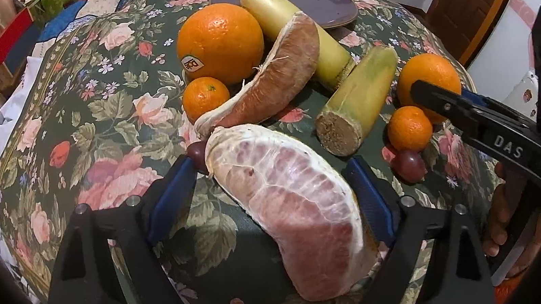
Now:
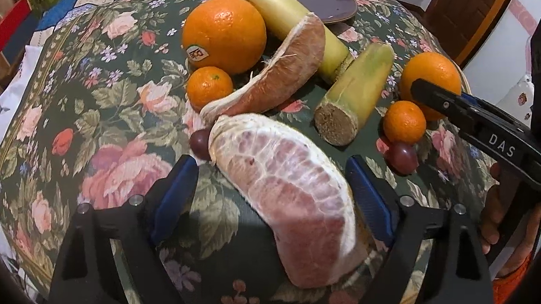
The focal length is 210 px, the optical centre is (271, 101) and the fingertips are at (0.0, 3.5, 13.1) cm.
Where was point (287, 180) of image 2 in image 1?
[289, 189]
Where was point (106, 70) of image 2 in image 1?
[102, 82]
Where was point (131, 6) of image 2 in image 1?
[128, 16]
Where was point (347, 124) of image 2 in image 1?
[349, 133]
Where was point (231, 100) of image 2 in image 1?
[224, 109]
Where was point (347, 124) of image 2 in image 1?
[350, 134]
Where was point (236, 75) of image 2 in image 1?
[232, 85]
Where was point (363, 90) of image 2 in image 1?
[366, 96]
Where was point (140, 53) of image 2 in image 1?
[137, 65]
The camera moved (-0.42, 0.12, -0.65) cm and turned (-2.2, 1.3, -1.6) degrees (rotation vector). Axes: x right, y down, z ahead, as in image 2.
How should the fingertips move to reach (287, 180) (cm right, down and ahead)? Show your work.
Match in image 1: (289, 189)
Lens distortion: small
Corrected for the turn = (289, 189) rotated by (2.2, -1.3, 1.6) degrees = (282, 180)
Shift in x = 282 - 287 = -5 px, too small to triangulate
Depth by eye ~ 10.0 cm
Right of the camera ~ 0.8 cm
Down from the camera ~ 4.0 cm
From the fingertips = (right, down, depth) - fingertips = (0.8, 4.0, 10.0) - (0.0, 3.5, 13.1) = (0.8, 0.5, -3.1) cm
Between the fingers? maybe
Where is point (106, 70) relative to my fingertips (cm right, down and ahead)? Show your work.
Match in image 1: (102, 82)
Lens distortion: too large to triangulate
Depth by eye ~ 14.2 cm
Right of the camera ~ -14.8 cm
Down from the camera ~ -2.8 cm
From the fingertips = (right, down, depth) - fingertips = (-14.8, -2.8, 14.2) - (0.0, 3.5, 13.1) = (-14.8, -6.3, 1.1) cm
Between the fingers? no
